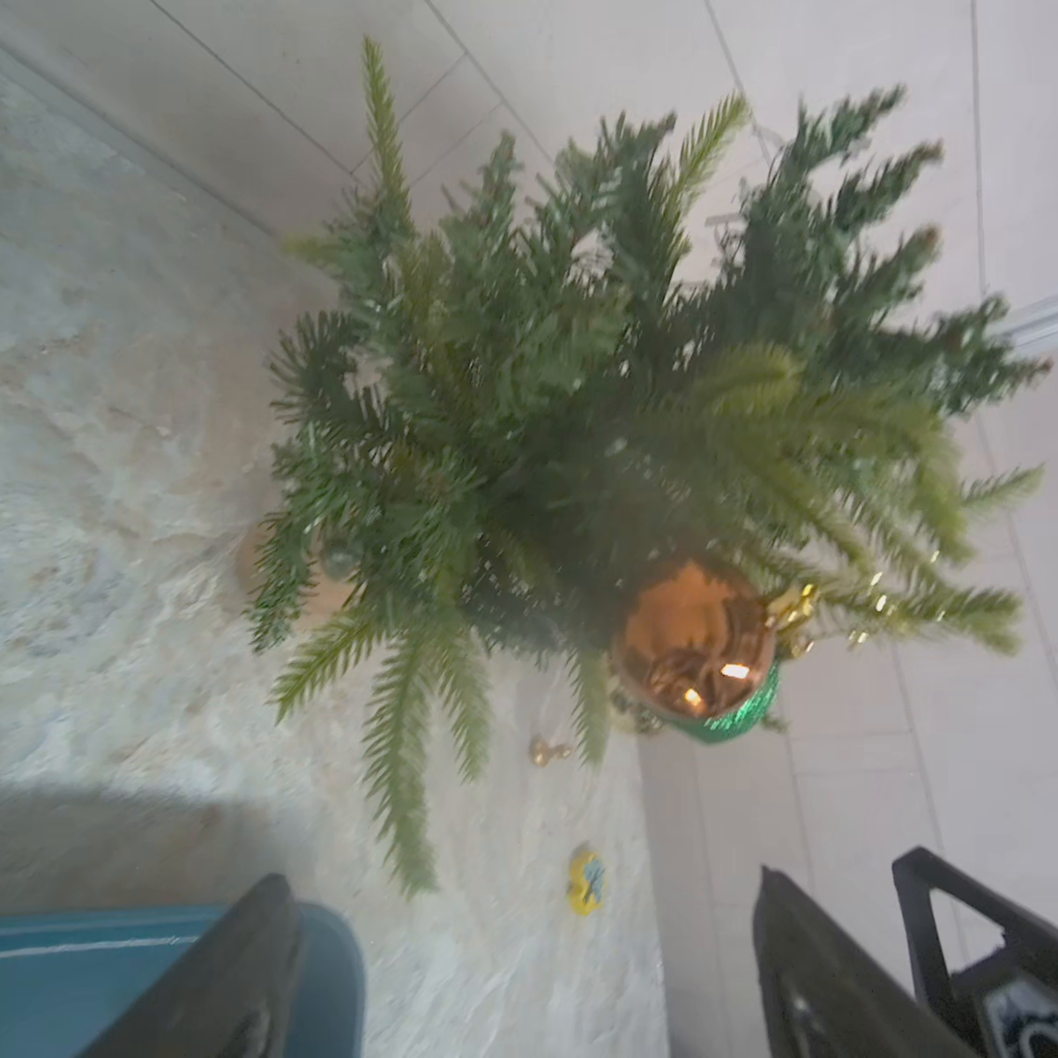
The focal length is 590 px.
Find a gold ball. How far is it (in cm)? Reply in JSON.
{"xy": [696, 641], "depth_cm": 19.4}
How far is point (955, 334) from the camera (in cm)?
18.7
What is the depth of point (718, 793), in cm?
74.1
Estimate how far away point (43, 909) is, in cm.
26.7
